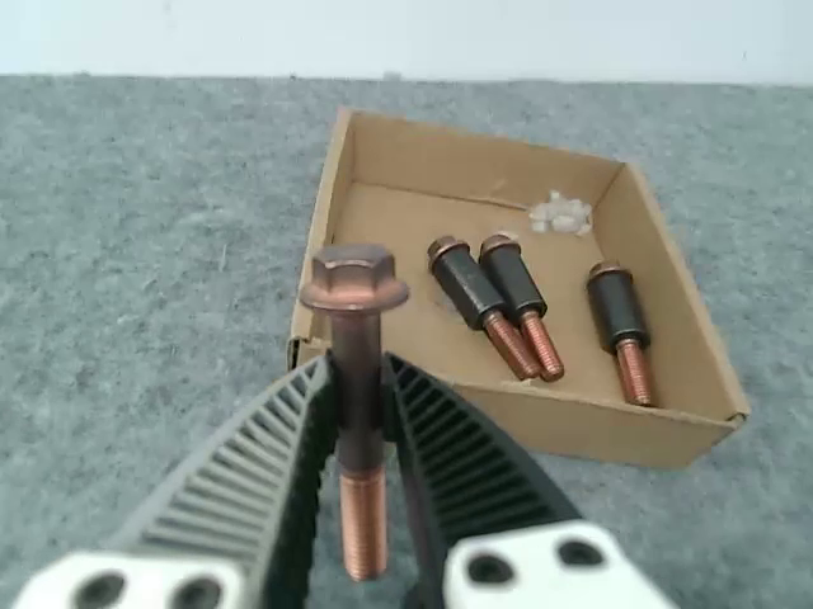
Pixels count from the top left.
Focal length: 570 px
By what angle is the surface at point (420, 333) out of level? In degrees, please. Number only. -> 1
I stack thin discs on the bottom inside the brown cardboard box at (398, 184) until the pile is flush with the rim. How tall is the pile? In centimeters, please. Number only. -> 4
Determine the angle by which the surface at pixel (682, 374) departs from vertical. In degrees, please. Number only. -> 8
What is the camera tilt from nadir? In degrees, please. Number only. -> 45
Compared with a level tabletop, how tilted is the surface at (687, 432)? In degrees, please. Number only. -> 85
